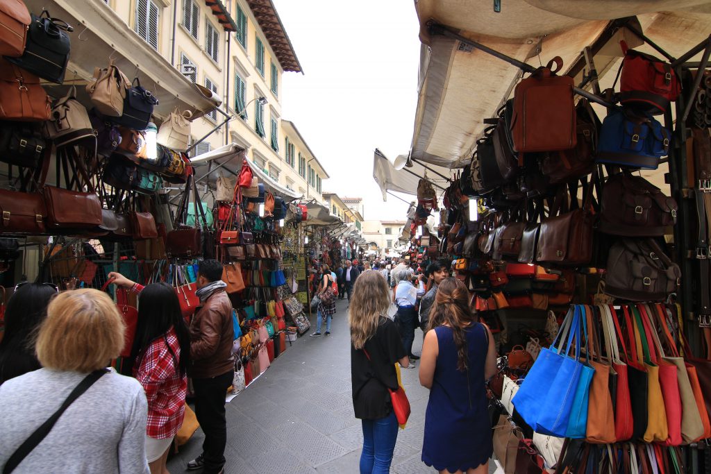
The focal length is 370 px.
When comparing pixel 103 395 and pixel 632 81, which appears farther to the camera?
pixel 632 81

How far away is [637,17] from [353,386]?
3107 millimetres

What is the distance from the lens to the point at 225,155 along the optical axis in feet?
17.7

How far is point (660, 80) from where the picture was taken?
6.37 feet

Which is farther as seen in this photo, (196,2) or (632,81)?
(196,2)

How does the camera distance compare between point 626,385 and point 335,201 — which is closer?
point 626,385

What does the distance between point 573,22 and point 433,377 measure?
248 centimetres

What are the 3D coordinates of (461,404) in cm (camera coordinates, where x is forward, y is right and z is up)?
(249, 71, -112)

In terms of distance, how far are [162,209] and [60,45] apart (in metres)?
2.65

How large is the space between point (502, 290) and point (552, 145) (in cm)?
352

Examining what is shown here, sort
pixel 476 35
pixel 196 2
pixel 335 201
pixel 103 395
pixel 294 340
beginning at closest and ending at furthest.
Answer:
pixel 103 395 < pixel 476 35 < pixel 294 340 < pixel 196 2 < pixel 335 201

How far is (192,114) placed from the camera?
14.1 feet

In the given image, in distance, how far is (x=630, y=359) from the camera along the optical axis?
6.59ft

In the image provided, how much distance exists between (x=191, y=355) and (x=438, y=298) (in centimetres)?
219

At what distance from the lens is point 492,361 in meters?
2.69

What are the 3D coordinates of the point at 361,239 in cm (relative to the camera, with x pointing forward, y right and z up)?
(2927, 47, -22)

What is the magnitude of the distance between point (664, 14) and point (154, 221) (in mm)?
4690

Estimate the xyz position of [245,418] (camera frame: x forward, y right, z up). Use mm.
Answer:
(4812, -1429, -2354)

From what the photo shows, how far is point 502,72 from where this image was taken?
3.01 meters

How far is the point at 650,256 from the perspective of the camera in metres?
1.82

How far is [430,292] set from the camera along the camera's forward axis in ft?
20.4

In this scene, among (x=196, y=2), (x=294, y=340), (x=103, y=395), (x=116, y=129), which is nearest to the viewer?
(x=103, y=395)

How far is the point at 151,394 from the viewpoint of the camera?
263cm
